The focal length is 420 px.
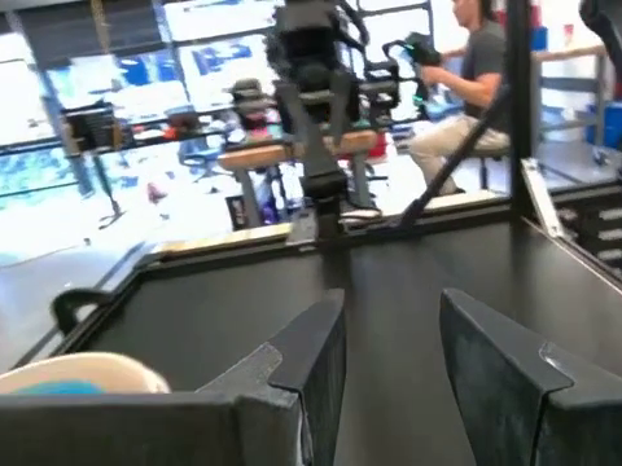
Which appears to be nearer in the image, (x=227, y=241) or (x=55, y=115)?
(x=227, y=241)

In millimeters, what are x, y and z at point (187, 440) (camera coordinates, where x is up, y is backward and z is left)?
(-18, -38, 11)

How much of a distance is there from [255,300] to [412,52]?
6.694 feet

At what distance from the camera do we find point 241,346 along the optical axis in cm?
56.7

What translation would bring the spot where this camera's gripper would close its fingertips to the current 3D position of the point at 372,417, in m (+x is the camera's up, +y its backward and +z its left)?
(-0.160, -0.294, -0.039)

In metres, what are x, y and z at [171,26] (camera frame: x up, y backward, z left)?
(1.906, -4.016, 1.272)

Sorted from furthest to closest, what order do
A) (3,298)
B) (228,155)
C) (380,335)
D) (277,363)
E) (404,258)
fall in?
(3,298) > (228,155) > (404,258) > (380,335) > (277,363)

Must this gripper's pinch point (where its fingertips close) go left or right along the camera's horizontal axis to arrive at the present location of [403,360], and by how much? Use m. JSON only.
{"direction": "right", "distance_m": 0.085}

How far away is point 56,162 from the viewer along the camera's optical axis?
13.816ft

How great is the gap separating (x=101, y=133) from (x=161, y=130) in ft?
1.68

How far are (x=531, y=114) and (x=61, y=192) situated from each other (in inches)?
182.08

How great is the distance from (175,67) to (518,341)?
4.42m

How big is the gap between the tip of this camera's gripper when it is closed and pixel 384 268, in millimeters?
592

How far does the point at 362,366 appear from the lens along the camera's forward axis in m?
0.47

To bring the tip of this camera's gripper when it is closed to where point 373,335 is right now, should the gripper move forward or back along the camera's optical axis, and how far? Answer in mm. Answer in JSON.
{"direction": "forward", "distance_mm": 415}

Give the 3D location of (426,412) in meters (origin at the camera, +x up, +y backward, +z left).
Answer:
(-0.172, -0.390, -0.111)

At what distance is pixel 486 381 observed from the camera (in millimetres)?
74

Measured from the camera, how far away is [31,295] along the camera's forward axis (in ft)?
10.64

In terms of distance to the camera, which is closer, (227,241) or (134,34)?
(227,241)

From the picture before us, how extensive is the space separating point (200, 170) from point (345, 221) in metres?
3.42

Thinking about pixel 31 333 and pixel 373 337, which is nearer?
pixel 373 337

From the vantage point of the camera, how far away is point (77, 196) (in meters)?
4.39

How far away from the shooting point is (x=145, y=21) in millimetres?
4005

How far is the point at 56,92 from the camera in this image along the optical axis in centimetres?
408.2

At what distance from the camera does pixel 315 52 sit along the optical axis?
0.48m

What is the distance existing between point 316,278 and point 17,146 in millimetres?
4561

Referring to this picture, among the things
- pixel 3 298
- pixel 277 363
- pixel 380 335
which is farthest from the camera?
pixel 3 298
